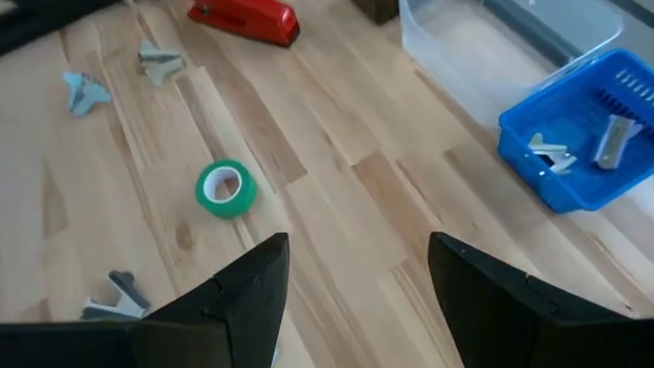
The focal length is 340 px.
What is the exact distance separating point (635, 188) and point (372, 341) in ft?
0.999

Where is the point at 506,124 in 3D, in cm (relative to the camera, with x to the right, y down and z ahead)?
(17.0, -5.6, 31.9)

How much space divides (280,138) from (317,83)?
0.297 feet

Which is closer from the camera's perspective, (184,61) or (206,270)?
(206,270)

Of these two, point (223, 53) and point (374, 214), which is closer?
point (374, 214)

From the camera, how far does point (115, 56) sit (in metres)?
0.514

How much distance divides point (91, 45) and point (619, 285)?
74.2 cm

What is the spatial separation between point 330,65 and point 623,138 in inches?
13.19

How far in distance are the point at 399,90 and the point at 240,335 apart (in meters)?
0.399

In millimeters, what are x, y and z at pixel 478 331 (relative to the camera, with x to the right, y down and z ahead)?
(35, 34, 76)

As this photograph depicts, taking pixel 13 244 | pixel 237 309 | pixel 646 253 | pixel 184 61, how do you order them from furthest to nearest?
pixel 184 61
pixel 13 244
pixel 646 253
pixel 237 309

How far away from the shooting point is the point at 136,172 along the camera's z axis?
423 millimetres

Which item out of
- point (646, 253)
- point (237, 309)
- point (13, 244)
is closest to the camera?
point (237, 309)

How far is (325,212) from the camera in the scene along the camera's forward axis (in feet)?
1.211

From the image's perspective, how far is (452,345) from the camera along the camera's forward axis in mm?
302

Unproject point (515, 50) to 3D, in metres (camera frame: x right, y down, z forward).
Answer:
(0.236, -0.168, 0.420)

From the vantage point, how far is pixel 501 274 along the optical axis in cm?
7.4

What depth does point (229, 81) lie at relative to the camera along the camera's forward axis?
1.520 feet

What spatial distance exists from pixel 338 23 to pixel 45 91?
0.441m

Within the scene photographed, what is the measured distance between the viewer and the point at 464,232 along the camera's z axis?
34.0cm

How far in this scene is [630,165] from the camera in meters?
0.336

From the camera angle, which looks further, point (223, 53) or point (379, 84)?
point (223, 53)

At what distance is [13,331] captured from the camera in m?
0.035
